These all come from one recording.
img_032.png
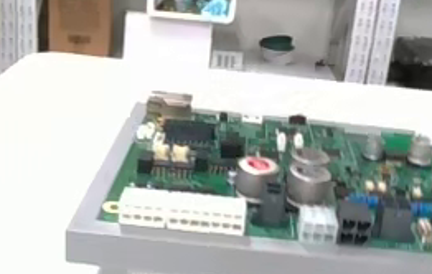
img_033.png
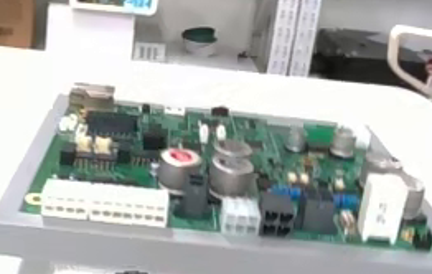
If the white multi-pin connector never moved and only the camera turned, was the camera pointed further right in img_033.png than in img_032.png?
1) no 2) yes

2) yes

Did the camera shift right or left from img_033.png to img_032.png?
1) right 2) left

2) left

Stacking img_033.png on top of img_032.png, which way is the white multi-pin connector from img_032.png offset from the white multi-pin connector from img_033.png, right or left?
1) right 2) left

1) right

